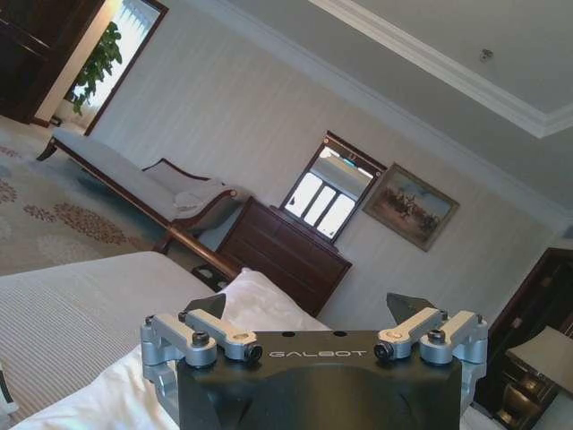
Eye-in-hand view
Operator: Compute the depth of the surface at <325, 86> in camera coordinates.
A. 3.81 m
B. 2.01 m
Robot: A. 3.81 m
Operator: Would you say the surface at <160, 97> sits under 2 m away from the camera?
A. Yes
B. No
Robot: B. No
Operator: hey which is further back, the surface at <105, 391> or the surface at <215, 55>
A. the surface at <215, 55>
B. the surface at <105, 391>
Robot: A. the surface at <215, 55>
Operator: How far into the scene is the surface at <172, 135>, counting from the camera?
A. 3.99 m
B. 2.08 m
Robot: A. 3.99 m
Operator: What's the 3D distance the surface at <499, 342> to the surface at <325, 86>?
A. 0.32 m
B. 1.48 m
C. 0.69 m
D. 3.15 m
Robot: D. 3.15 m
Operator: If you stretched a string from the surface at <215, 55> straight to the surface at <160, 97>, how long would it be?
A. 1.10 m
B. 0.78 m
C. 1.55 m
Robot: B. 0.78 m
